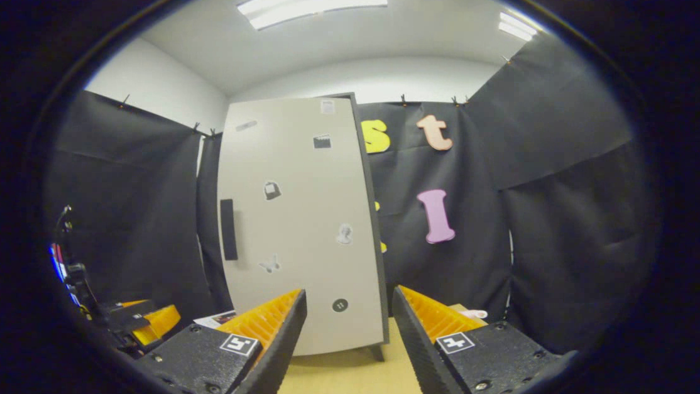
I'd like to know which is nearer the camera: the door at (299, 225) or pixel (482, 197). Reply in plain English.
Out of the door at (299, 225) and pixel (482, 197), closest to the camera is the door at (299, 225).
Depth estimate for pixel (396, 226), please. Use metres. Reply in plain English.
Seen from the camera, pixel (396, 226) lies at a depth of 1.034 metres.
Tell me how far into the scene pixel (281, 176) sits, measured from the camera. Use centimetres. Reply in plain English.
The distance from the camera to pixel (281, 176) is 46.4 centimetres.
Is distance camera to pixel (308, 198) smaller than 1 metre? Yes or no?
Yes.
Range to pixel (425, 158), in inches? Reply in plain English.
In camera coordinates, pixel (425, 158) has a depth of 43.7 inches.
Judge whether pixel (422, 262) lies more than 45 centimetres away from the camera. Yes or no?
Yes.
